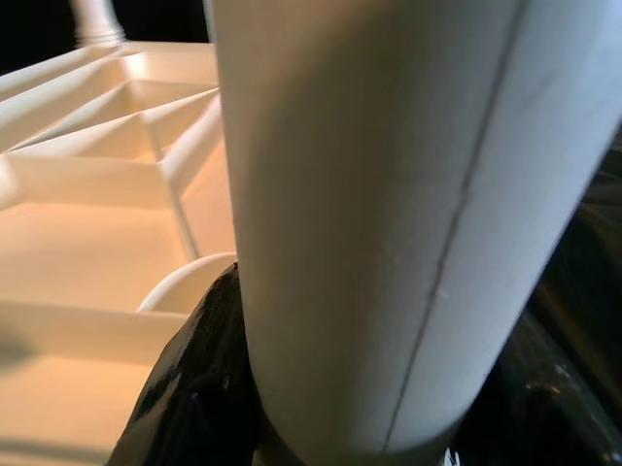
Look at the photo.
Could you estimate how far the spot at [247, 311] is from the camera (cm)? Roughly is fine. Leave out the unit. 6
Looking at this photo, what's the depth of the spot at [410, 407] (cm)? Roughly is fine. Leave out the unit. 5
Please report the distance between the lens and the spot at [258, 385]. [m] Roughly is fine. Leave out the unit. 0.06
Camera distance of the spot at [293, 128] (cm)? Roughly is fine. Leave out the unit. 5
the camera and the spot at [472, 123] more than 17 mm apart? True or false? true
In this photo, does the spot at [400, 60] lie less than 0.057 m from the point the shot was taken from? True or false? true
